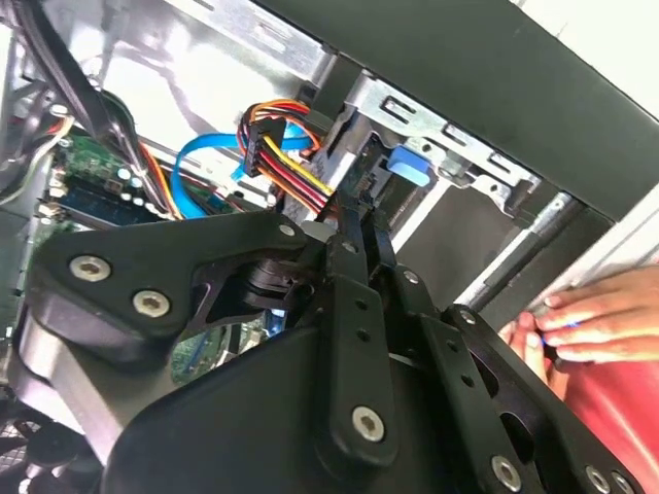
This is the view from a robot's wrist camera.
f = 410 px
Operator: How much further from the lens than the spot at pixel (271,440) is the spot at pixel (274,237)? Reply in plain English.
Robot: I'd say 0.048 m.
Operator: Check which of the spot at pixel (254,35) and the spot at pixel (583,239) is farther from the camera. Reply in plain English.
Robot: Looks like the spot at pixel (583,239).
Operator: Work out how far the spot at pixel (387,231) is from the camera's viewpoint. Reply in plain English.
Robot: The camera is 0.148 m from the spot at pixel (387,231).
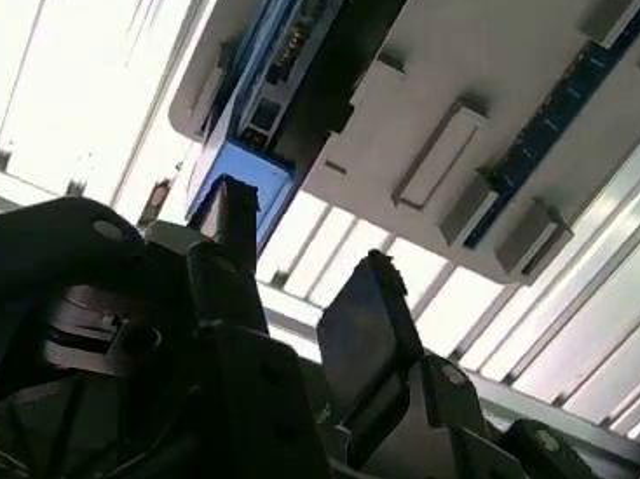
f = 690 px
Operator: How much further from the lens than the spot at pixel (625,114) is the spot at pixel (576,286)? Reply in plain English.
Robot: I'd say 0.054 m.
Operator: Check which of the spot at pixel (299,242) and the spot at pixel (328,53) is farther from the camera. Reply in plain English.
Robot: Looks like the spot at pixel (299,242).
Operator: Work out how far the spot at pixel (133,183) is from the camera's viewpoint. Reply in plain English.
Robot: The camera is 0.353 m from the spot at pixel (133,183).
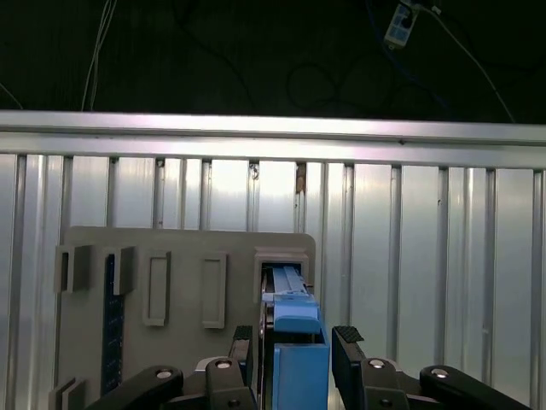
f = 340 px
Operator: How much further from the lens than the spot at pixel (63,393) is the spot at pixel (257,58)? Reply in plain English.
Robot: I'd say 0.869 m.
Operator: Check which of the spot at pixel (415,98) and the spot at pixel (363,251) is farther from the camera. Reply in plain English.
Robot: Looks like the spot at pixel (415,98).
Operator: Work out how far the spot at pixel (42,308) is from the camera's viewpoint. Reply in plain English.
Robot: The camera is 0.283 m from the spot at pixel (42,308).
